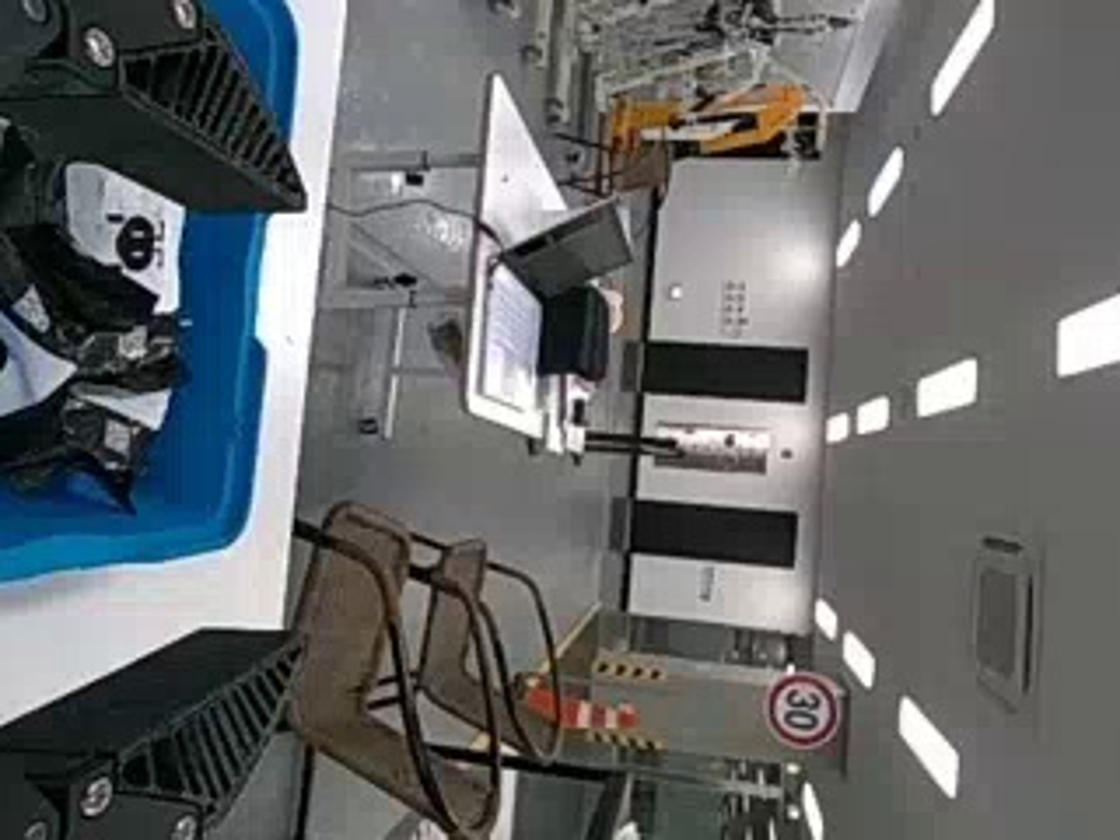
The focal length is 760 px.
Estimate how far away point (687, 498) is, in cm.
1023.8
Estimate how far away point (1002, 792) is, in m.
3.900
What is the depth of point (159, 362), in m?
0.401
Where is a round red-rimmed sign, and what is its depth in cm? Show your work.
Position in the image: (803, 708)
Edge pixels: (805, 673), (805, 747)
Size in pixels = 747 - 673 = 74 px
Actual size ≈ 46.3 cm
Distance = focal length · actual size / size in pixels = 760 · 46.3 / 74 = 475.5 cm
